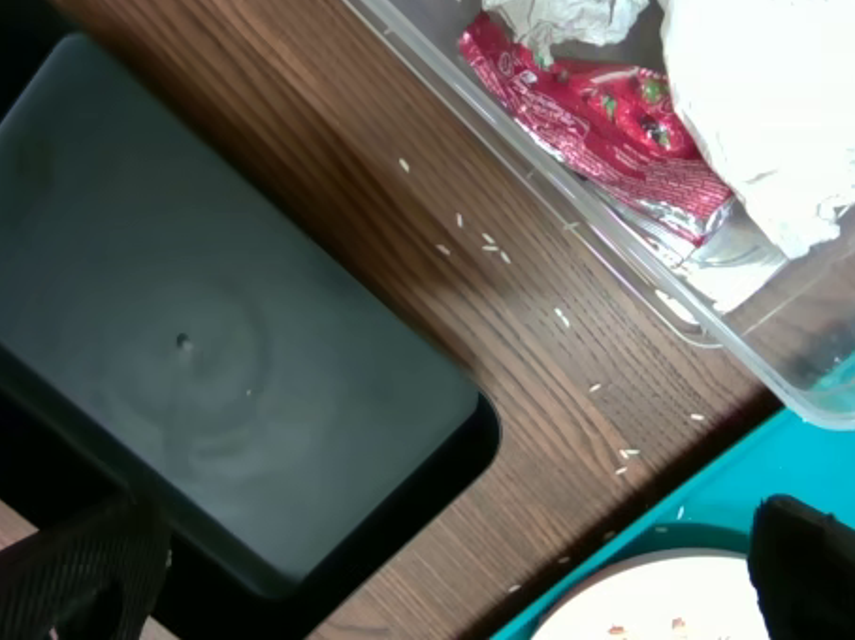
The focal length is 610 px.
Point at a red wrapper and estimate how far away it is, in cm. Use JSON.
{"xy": [592, 110], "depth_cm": 23.5}
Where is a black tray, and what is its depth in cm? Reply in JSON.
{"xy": [42, 458], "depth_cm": 30.0}
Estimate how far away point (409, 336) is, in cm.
28.8
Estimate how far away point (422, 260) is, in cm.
28.2
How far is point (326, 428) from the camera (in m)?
0.300
